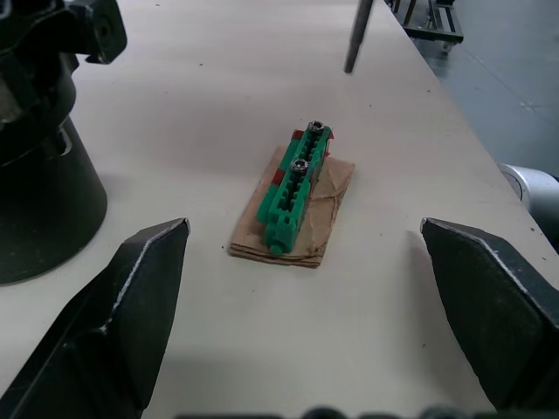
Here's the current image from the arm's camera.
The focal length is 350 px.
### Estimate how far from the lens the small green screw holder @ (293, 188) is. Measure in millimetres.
106 mm

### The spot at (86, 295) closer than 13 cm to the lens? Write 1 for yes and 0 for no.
1

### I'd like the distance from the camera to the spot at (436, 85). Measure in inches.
7.1 in

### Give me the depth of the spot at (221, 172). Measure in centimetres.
13.2 cm

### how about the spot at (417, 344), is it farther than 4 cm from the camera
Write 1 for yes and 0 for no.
1

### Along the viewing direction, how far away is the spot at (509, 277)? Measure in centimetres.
6.5 cm

